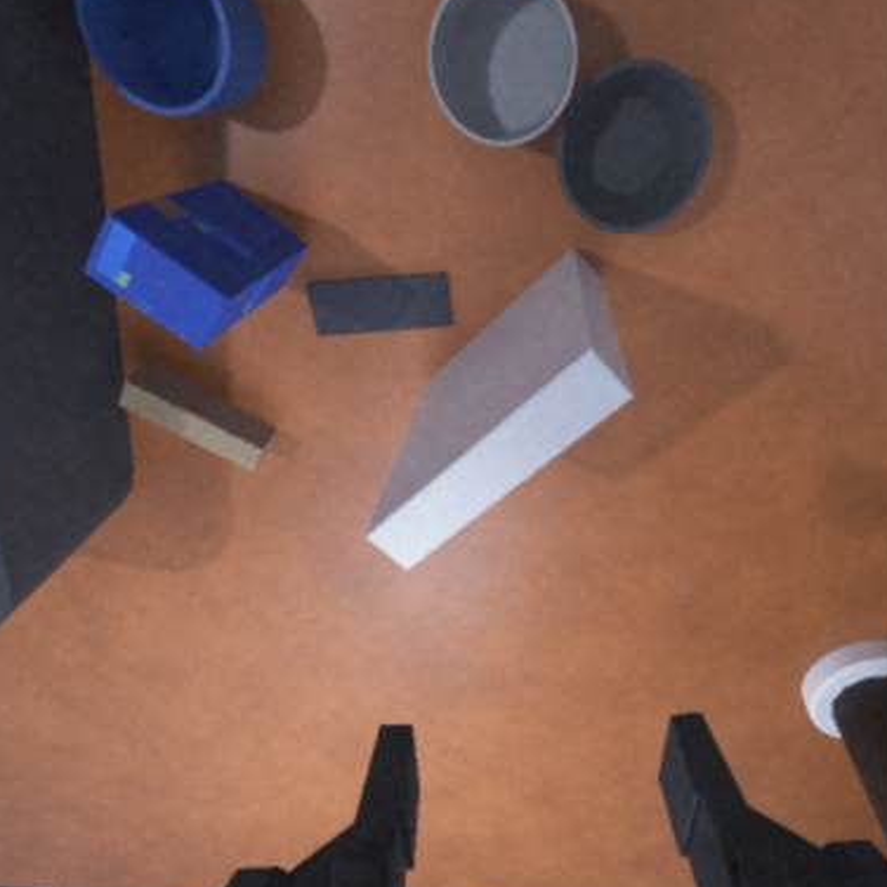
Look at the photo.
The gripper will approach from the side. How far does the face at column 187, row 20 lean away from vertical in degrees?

90 deg

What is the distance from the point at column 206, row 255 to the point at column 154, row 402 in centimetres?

13 cm

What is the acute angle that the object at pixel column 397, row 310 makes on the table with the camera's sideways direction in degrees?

8 deg

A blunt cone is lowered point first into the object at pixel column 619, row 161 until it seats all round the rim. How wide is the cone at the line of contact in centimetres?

6 cm

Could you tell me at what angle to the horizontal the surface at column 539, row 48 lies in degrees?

0 deg

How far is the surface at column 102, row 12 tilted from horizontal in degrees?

89 deg

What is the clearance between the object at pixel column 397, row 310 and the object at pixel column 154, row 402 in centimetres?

7 cm

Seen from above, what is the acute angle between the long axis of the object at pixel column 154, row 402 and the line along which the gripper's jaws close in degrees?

32 deg

